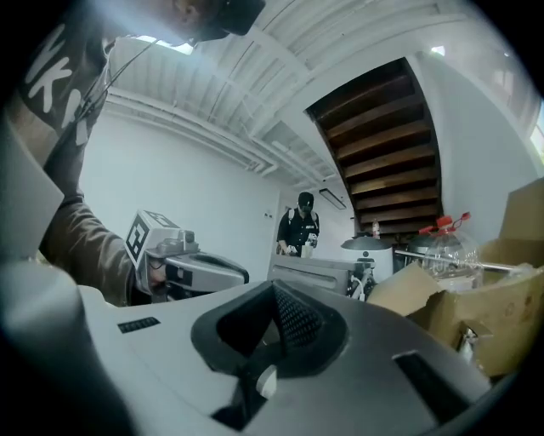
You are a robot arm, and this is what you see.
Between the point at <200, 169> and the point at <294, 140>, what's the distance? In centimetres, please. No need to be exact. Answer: 150
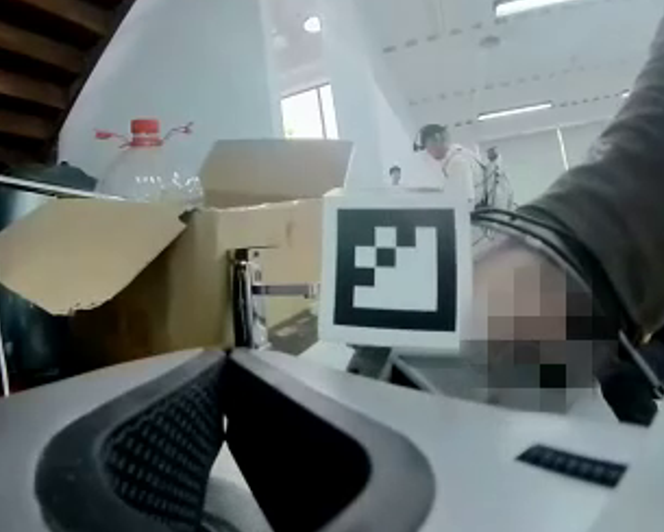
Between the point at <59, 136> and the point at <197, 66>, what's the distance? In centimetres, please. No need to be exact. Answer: 128
